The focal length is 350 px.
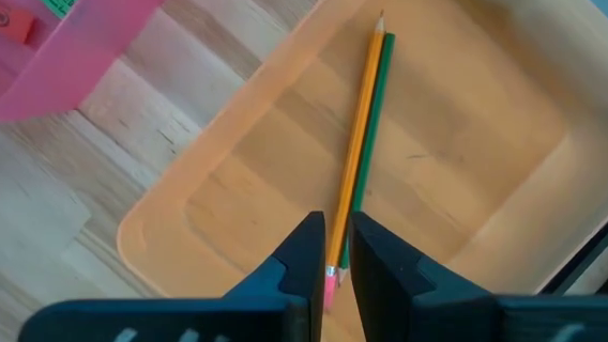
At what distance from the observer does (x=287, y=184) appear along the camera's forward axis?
0.241 meters

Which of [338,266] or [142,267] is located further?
[338,266]

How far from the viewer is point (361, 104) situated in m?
0.233

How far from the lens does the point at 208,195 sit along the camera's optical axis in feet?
0.791

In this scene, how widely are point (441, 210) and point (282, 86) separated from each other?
0.463 feet

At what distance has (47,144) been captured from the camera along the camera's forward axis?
9.29 inches

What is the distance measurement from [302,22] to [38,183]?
21.2 centimetres

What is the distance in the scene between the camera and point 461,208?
0.801ft

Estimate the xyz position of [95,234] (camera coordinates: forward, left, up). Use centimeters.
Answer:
(24.2, 14.5, -4.4)

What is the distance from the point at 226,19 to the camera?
0.757 feet

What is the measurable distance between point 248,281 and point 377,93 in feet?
0.629

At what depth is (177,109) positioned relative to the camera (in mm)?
236

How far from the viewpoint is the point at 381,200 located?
9.56 inches

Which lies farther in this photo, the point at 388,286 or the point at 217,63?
the point at 217,63

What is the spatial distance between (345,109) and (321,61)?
0.036 m

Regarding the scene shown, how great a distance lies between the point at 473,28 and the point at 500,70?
0.034 meters

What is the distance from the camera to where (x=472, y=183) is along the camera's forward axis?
0.243 m

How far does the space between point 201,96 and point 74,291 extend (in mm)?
165

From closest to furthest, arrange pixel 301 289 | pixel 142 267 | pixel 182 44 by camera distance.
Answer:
1. pixel 301 289
2. pixel 142 267
3. pixel 182 44

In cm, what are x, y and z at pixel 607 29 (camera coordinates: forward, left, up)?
(18.4, -16.4, 7.7)

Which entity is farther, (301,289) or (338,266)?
(338,266)

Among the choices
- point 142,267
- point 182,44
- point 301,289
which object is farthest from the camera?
point 182,44

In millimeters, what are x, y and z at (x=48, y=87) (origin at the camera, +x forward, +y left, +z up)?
(190, 141, 46)
